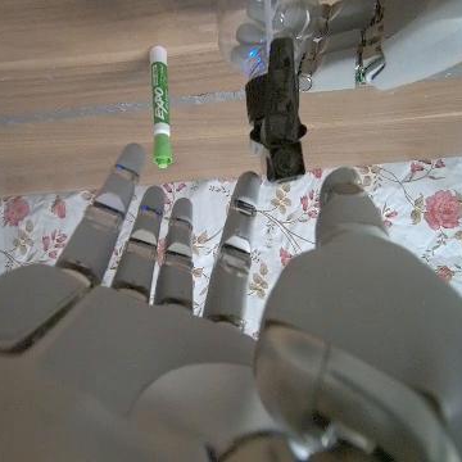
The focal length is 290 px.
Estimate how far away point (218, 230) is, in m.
0.631
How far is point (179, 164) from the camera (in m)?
0.552
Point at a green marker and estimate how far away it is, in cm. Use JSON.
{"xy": [161, 87], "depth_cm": 28.8}
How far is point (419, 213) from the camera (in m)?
0.619
